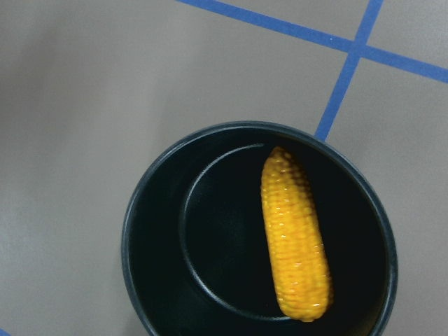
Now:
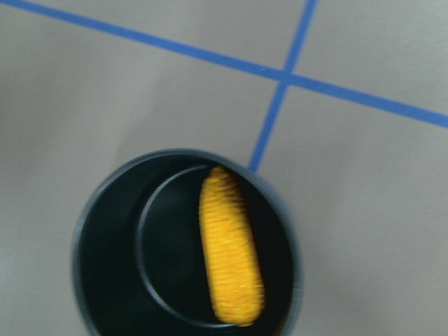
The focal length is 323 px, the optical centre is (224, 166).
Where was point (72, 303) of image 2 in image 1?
[107, 290]
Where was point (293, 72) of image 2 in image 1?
[366, 43]
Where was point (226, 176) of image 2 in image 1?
[289, 156]
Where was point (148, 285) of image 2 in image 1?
[195, 274]
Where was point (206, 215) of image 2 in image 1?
[270, 198]
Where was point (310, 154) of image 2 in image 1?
[382, 136]
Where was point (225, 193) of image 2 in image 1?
[290, 175]
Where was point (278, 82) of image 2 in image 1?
[348, 54]
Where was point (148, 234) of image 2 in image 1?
[194, 219]
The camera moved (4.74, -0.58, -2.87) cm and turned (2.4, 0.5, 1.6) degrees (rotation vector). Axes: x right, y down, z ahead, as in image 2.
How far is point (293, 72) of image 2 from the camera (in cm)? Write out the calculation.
In image 1: (366, 43)
Lens distortion: small
With the camera's turn undone = (366, 43) rotated by (-2.4, -0.5, -1.6) degrees = (357, 55)
Shift in x = 357 - 293 = 64 px
Pixels from centre = 357 - 224 = 133 px
Depth = (focal length * move right - pixels from centre * move ahead) / shift = (323 * 4.74 - 133 * (-2.87)) / 64 = (1531.02 - (-381.71)) / 64 = 1912.73 / 64 = 29.9 cm
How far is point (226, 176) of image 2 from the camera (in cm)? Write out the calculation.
In image 1: (289, 156)
Lens distortion: small
With the camera's turn undone = (289, 156) rotated by (-2.4, -0.5, -1.6) degrees = (286, 168)
Shift in x = 286 - 226 = 60 px
Pixels from centre = 286 - 224 = 62 px
Depth = (focal length * move right - pixels from centre * move ahead) / shift = (323 * 4.74 - 62 * (-2.87)) / 60 = (1531.02 - (-177.94)) / 60 = 1708.96 / 60 = 28.5 cm
